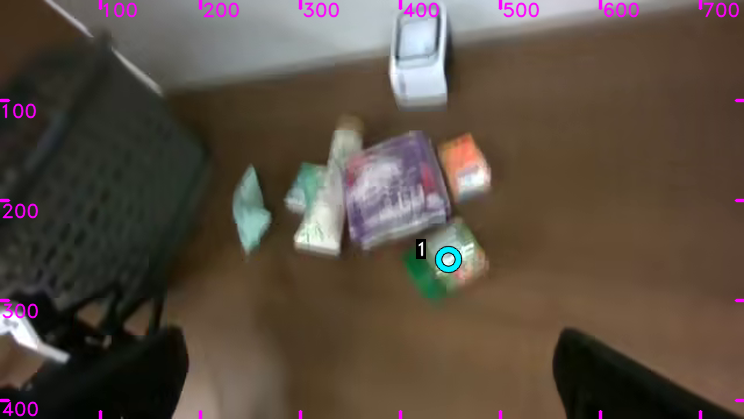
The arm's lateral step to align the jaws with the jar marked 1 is 86 millimeters right.
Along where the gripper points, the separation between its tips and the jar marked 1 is 285 millimeters.
